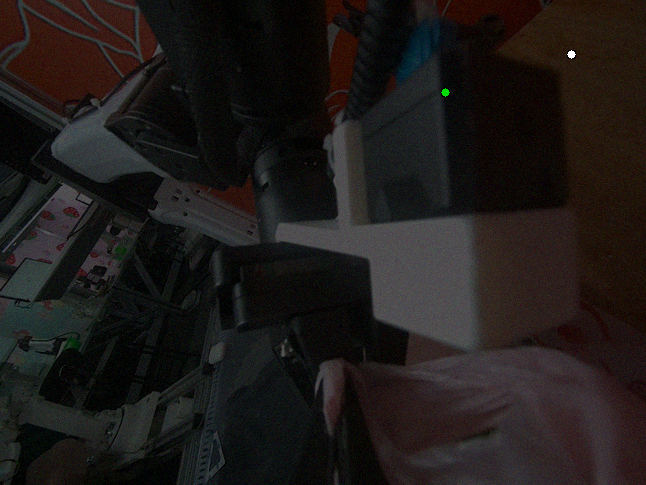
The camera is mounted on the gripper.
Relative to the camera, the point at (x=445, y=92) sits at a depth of 4.7cm.
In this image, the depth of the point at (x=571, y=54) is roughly 39.1cm.
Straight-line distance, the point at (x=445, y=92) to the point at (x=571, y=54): 55.5cm.
